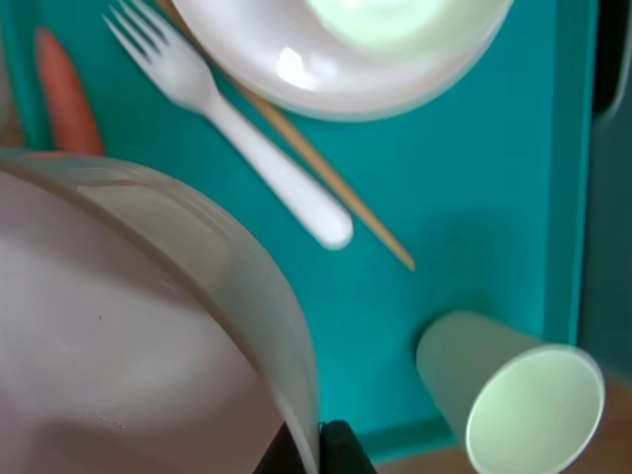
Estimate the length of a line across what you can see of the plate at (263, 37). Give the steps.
Real span ≈ 13.2 cm
Edge pixels: (203, 47), (460, 77)
Span in the image = sqrt((460 - 203)^2 + (77 - 47)^2) = 259 px
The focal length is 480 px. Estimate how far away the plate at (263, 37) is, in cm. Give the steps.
Distance from the camera = focal length * real span / span in the image = 480 * 13.2 / 259 = 24.5 cm
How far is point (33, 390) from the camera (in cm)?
13.5
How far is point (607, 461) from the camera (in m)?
0.378
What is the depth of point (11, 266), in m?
0.125
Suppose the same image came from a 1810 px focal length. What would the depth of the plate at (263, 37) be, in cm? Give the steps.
Distance from the camera = focal length * real span / span in the image = 1810 * 13.2 / 259 = 92.2 cm
